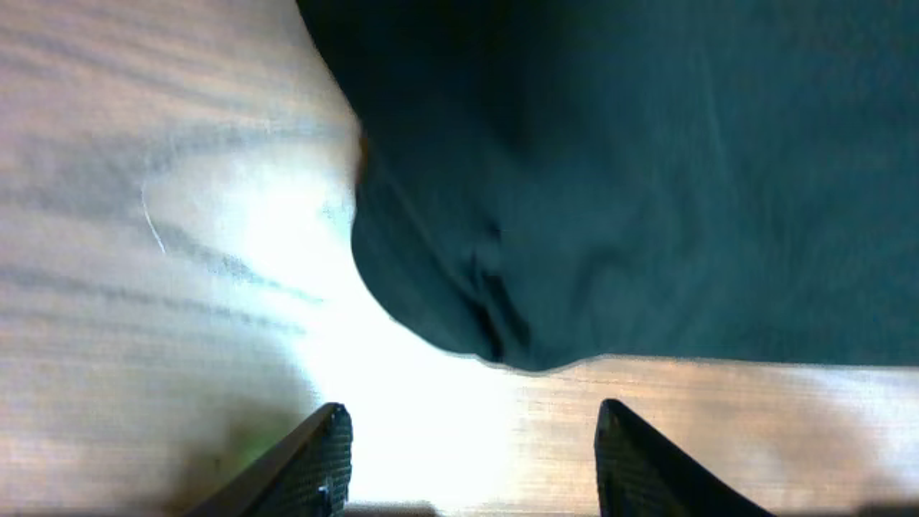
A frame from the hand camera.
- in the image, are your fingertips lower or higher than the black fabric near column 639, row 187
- Lower.
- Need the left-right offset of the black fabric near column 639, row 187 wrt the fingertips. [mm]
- Right 72 millimeters.
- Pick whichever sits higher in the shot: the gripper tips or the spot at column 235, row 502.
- The gripper tips.
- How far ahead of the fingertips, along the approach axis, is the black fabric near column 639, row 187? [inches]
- 4.4 inches.
